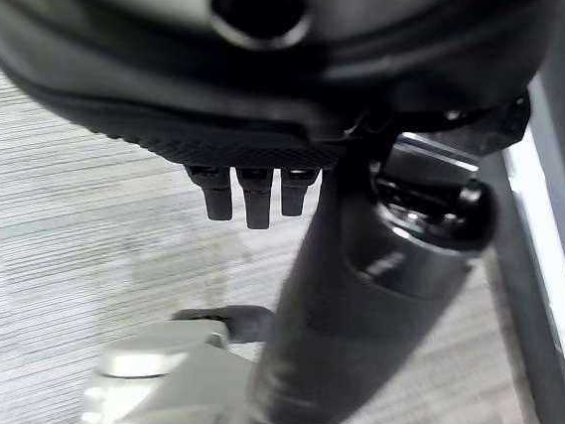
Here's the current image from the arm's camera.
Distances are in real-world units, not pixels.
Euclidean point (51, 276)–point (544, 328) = 35 in.
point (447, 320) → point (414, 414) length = 8 in.
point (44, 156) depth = 21 in.
